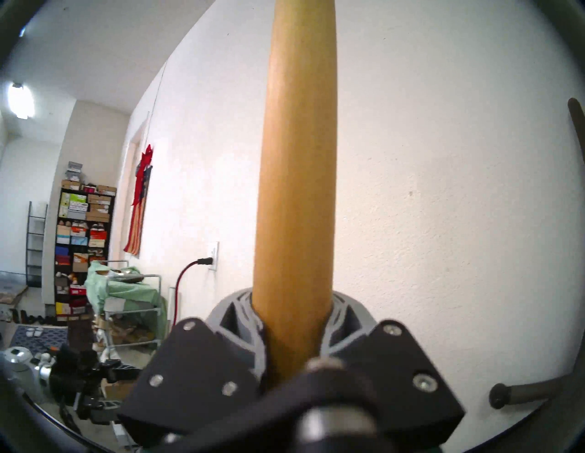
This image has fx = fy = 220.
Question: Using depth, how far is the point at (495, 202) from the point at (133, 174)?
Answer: 3.127m

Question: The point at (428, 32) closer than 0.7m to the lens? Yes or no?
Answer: yes

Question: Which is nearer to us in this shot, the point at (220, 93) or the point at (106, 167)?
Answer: the point at (220, 93)

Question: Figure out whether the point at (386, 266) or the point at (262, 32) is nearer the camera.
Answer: the point at (386, 266)

